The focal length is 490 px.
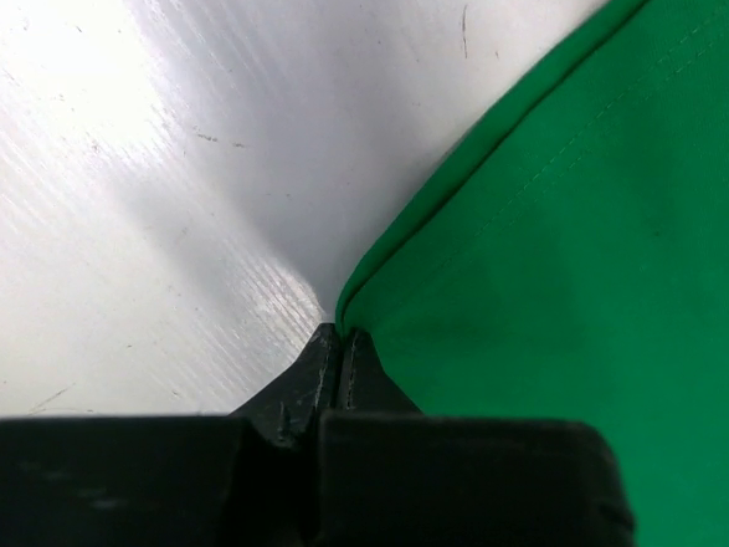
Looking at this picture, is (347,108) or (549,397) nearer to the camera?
(347,108)

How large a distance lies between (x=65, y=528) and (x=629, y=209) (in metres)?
0.151

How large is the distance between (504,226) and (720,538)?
0.216 meters

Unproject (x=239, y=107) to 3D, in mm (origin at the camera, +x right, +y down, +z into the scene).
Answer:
(-31, -41, 122)

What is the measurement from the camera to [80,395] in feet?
0.547

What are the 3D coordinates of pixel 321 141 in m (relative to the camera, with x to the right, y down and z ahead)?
(-0.011, -0.035, 0.128)

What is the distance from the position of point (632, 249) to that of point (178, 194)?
0.134 metres

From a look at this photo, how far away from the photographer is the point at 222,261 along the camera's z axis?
144 mm

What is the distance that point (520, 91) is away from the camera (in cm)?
12.6

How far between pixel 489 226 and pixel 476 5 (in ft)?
0.188

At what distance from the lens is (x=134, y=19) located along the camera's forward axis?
0.110m

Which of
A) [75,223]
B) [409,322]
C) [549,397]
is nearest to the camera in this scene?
[75,223]

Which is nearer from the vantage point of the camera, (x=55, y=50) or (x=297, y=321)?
(x=55, y=50)

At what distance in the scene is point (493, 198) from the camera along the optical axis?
138mm

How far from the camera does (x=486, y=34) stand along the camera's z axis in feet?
0.388

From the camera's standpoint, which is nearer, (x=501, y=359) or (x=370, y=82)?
(x=370, y=82)

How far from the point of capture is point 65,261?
5.51 inches

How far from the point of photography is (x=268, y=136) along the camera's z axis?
0.127 meters

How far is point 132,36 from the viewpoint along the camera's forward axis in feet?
0.369

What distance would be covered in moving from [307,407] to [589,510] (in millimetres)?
61

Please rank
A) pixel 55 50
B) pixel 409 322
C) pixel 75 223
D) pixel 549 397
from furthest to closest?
pixel 549 397 → pixel 409 322 → pixel 75 223 → pixel 55 50

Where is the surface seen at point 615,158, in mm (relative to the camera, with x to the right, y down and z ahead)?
(69, -32, 133)

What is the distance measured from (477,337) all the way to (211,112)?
10.6 centimetres
